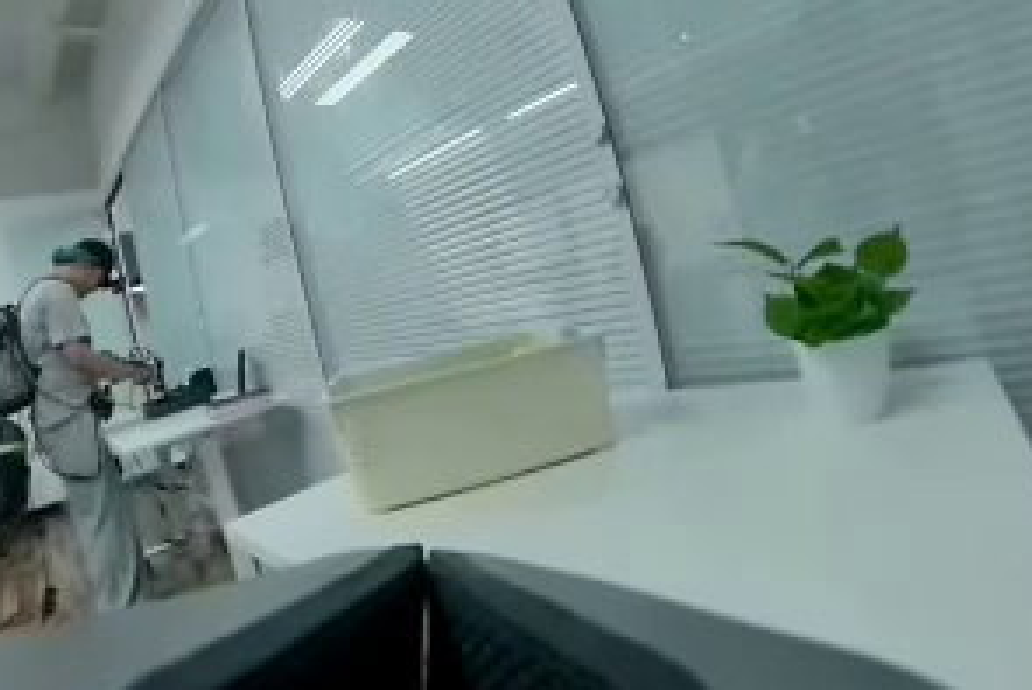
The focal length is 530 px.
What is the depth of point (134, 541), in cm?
175.9
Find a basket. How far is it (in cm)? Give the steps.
Pixel: (474, 418)
Edges: (342, 451), (606, 381)
Size in the image = √((606 - 342)² + (451 - 381)²) = 273 px
Real size ≈ 31.6 cm
Depth = focal length × real size / size in the image = 530 × 31.6 / 273 = 61.3 cm
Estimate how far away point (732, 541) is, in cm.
35.4
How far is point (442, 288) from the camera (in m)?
1.183
